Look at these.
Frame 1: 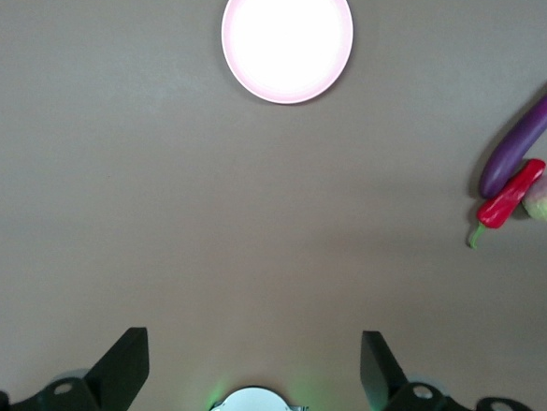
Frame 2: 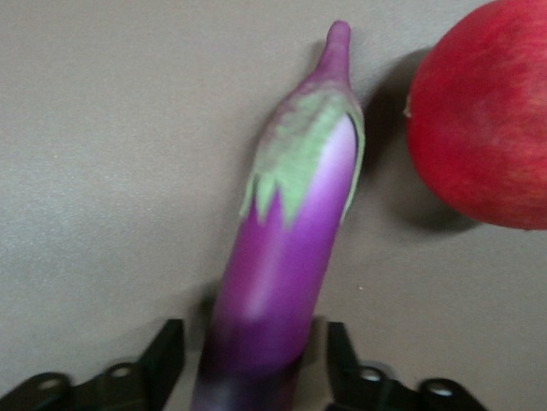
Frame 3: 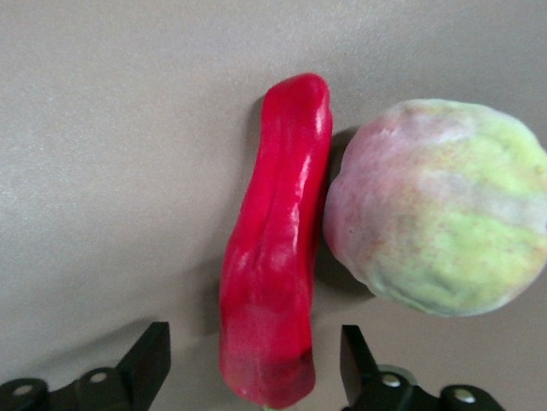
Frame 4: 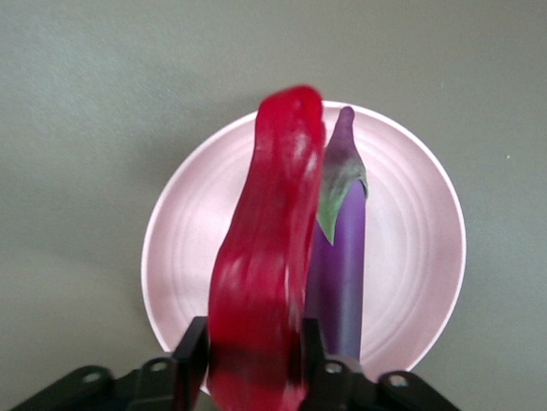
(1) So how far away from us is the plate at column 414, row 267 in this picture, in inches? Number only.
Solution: 9.5
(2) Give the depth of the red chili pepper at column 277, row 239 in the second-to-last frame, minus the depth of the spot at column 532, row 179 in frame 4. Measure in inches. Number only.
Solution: -5.2
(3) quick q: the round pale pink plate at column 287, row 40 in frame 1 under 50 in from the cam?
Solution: Yes
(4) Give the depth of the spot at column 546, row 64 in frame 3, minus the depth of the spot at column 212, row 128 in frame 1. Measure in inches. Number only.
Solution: -17.7
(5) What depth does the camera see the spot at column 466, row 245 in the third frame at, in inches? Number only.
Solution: 4.0
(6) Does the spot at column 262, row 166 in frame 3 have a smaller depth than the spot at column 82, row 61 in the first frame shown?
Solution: Yes
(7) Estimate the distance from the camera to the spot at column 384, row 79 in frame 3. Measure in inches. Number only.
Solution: 6.0
